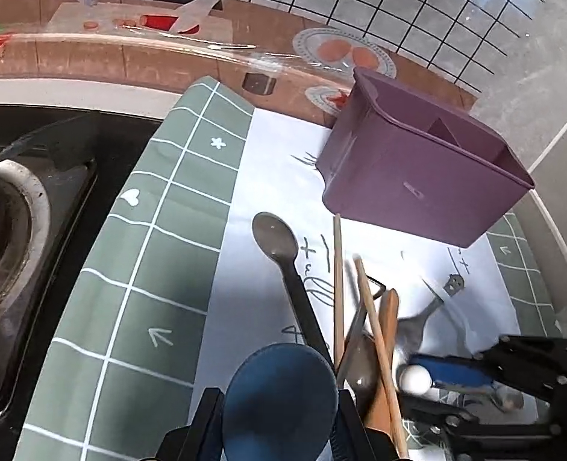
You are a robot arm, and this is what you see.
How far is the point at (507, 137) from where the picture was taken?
42.6 cm.
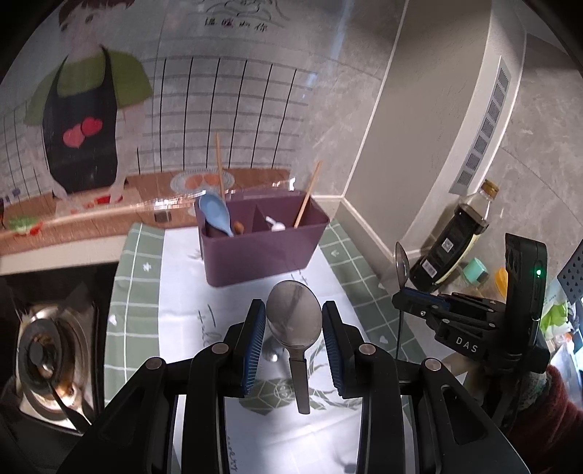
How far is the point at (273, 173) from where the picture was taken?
40.9 cm.
